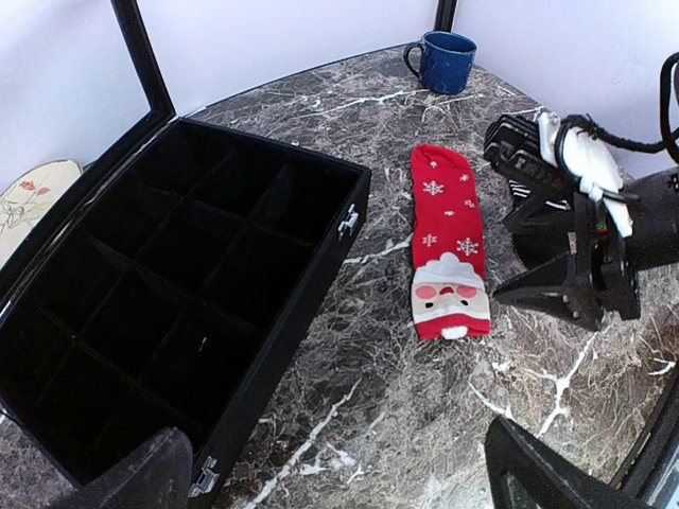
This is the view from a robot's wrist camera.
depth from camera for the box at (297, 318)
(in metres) 0.274m or so.
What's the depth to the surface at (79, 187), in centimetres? Somewhere near 30.3cm.
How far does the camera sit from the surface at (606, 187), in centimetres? Its depth is about 15.4cm.
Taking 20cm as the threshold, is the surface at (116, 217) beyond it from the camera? Yes.
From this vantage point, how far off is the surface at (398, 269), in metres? Around 0.358m.
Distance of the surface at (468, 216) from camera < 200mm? No.
